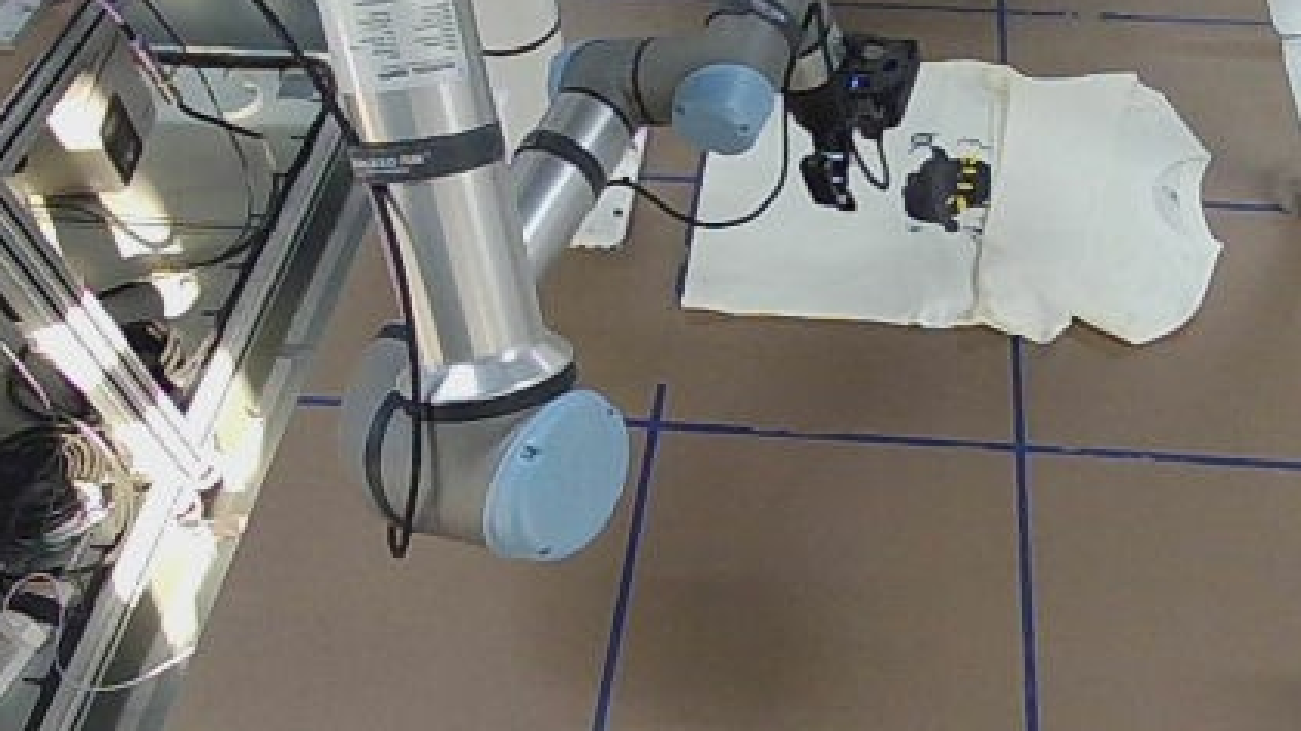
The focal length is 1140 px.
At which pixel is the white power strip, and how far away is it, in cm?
(13, 639), 184.4 cm
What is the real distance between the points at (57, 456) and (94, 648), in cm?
38.0
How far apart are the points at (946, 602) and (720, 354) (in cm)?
39.6
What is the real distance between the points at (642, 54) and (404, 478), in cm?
42.5
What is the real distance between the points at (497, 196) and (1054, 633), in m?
0.680
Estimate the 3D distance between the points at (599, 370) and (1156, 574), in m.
0.642
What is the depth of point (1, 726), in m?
1.803
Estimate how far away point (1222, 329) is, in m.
1.336
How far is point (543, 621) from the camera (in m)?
1.115
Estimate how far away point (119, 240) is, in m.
2.431
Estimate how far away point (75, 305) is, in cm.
175.9
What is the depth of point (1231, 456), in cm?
123.0
